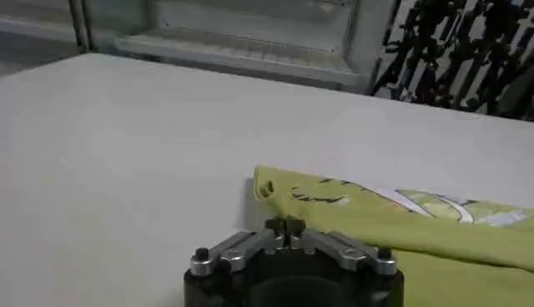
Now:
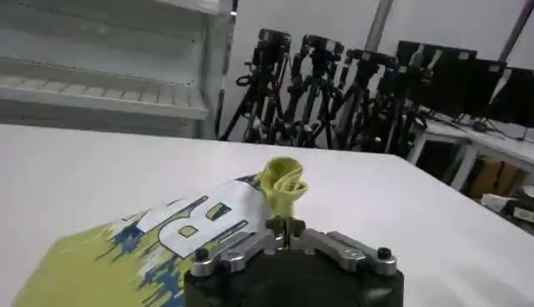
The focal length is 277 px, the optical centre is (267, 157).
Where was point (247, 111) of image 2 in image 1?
[390, 81]
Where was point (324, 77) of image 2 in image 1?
[499, 40]
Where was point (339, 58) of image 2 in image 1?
[525, 15]
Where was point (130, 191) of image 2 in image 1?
[332, 133]
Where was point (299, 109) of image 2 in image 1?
[458, 80]
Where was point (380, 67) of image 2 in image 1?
out of view
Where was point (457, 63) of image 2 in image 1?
out of view
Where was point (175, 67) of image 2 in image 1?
[321, 34]
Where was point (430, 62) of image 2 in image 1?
out of view
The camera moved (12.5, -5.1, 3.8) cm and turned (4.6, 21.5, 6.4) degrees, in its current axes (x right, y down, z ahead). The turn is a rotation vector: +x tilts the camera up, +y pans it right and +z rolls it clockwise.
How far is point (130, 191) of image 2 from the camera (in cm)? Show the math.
Same point in image 1: (332, 133)
Lens distortion: small
Corrected for the turn = (332, 133) rotated by (-4.6, -21.5, -6.4) degrees = (225, 155)
Shift in x = 225 - 130 = 95 px
Pixels from centre = 225 - 267 = -42 px
Depth = (focal length * move right - pixels from centre * move ahead) / shift = (277 * 12.5 - (-42) * 3.8) / 95 = (3462.5 - (-159.6)) / 95 = 3622.1 / 95 = 38.1 cm
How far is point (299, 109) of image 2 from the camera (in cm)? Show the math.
Same point in image 1: (458, 80)
Lens distortion: small
Corrected for the turn = (458, 80) rotated by (-4.6, -21.5, -6.4) degrees = (323, 101)
Shift in x = 323 - 299 = 24 px
Pixels from centre = 323 - 267 = 56 px
Depth = (focal length * move right - pixels from centre * move ahead) / shift = (277 * 12.5 - 56 * 3.8) / 24 = (3462.5 - 212.8) / 24 = 3249.7 / 24 = 135.4 cm
